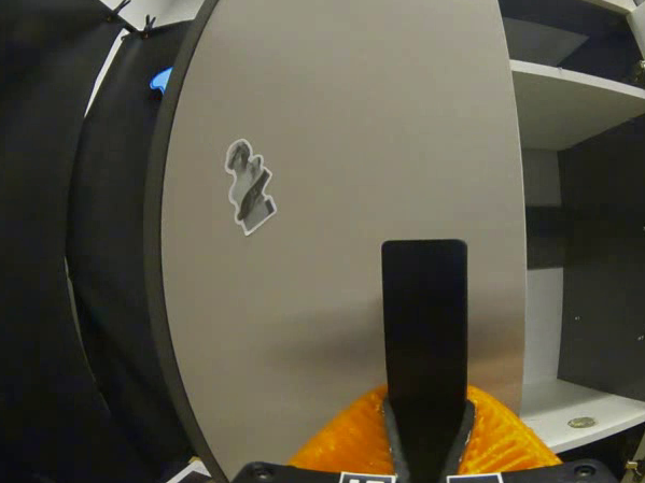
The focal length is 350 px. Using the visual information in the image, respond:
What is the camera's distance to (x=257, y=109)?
0.23 m

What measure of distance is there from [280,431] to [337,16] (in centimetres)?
35.7

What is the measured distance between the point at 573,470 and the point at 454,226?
0.17 m

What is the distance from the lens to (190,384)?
231 millimetres

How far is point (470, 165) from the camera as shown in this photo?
0.20m

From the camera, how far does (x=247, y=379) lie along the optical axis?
226 millimetres

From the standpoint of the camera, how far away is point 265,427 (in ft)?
0.74

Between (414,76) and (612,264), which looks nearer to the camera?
(414,76)

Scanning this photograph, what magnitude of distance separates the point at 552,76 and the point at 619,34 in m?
0.19

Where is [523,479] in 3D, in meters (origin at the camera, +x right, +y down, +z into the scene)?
(0.043, 0.071, 0.057)

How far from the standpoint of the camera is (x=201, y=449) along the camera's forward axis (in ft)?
0.76

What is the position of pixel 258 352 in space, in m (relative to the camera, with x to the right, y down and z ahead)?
(-0.048, 0.084, 0.225)

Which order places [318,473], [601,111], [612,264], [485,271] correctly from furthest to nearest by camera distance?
[612,264]
[601,111]
[485,271]
[318,473]

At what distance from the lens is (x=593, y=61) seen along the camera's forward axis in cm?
29.0

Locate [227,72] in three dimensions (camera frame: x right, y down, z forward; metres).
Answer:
(-0.084, -0.141, 0.231)

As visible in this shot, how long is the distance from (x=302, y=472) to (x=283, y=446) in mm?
180

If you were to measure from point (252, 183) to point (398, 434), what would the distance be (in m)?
0.19

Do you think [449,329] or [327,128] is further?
[327,128]

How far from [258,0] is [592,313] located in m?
0.58

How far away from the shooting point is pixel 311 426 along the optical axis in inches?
8.64

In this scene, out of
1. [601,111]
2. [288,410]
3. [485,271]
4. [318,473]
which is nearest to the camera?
[318,473]

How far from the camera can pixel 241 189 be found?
227 millimetres
